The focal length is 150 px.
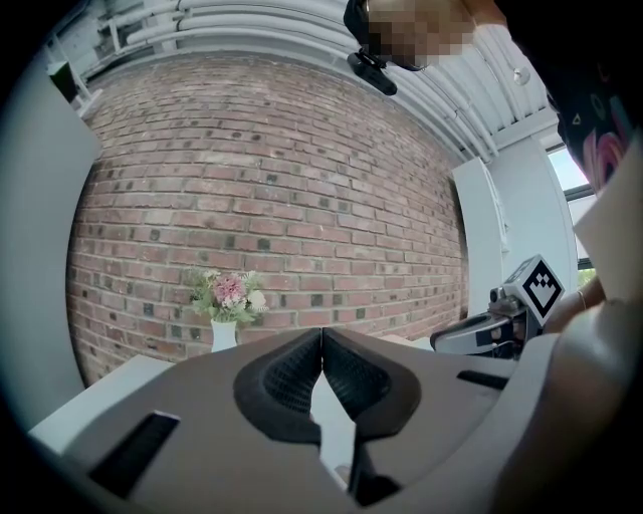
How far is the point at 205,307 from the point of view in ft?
0.927

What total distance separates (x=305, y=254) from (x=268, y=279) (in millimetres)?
149

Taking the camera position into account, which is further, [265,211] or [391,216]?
[391,216]

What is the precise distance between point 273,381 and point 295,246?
0.467 metres

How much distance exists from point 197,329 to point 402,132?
1635mm

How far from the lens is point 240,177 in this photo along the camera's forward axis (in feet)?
1.514

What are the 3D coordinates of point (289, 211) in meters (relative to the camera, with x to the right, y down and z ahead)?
(-0.108, -0.156, 0.513)

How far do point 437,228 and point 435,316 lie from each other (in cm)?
57.0

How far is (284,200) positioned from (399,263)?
22.79 inches

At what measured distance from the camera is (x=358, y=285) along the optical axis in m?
0.582

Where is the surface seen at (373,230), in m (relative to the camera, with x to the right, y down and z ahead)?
(0.229, -0.112, 0.639)

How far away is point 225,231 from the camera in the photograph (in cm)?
43.2

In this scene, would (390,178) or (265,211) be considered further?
(390,178)

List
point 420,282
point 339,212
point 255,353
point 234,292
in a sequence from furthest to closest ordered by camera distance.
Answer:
point 420,282 > point 339,212 > point 234,292 > point 255,353

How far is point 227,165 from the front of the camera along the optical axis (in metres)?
0.448

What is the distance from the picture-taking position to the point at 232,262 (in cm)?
43.2

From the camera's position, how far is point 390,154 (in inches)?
30.26

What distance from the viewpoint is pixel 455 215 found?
1011 millimetres

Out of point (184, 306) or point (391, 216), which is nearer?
point (184, 306)

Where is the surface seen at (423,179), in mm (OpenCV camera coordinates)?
(712, -534, 872)

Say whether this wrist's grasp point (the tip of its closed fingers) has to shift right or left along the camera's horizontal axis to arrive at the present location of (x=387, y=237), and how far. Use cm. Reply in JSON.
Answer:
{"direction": "right", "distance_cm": 29.9}

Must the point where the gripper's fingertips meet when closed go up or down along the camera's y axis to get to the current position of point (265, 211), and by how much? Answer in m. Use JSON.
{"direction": "up", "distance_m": 0.203}

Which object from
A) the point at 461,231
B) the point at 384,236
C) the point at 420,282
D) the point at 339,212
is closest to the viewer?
the point at 339,212

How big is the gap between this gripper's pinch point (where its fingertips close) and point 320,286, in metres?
0.420

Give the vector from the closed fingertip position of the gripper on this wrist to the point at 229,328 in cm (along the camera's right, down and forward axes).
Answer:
(-21.8, 11.5, 19.0)

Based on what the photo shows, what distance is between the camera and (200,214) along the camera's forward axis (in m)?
0.406

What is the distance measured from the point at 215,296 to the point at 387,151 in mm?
1066
